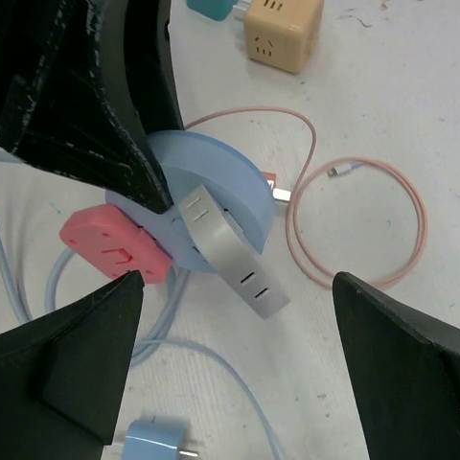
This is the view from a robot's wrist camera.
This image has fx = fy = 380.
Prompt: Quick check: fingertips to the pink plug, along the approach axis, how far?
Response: Something like 6.1 cm.

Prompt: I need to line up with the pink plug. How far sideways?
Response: That's 8.3 cm left.

